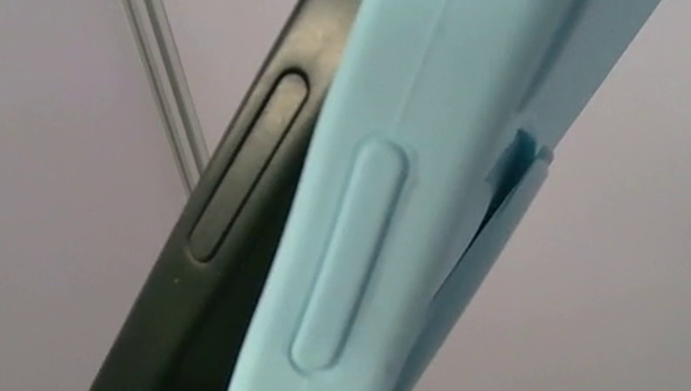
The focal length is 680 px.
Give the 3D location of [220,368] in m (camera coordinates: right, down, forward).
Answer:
(-0.012, 0.017, 0.063)

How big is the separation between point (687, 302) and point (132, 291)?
56.7cm

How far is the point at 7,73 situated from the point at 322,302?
2.202ft

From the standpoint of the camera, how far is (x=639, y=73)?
37.9 cm

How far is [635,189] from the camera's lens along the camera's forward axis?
1.343ft

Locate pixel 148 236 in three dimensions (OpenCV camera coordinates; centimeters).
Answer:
(-22.9, 4.7, 76.3)

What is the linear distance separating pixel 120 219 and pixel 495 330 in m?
0.42

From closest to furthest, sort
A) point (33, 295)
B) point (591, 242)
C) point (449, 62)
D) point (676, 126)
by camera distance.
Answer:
point (449, 62)
point (676, 126)
point (591, 242)
point (33, 295)

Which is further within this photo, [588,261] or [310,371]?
[588,261]

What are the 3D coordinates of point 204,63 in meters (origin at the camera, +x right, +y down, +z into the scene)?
(-0.145, -0.133, 0.690)

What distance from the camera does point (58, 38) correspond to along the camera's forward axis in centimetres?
65.9

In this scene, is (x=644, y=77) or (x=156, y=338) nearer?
(x=156, y=338)

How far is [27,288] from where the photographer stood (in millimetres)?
672

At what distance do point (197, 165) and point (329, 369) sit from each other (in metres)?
0.74

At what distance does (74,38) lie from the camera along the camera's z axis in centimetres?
67.1

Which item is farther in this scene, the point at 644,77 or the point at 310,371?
the point at 644,77

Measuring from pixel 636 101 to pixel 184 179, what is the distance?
526mm

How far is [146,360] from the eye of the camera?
0.06 meters

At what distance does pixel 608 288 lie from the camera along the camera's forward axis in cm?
45.1

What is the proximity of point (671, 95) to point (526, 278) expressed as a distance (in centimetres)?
17.2

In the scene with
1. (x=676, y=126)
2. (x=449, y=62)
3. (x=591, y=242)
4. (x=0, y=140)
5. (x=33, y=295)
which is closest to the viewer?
(x=449, y=62)

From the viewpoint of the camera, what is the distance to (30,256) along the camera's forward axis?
669mm

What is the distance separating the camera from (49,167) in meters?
0.67
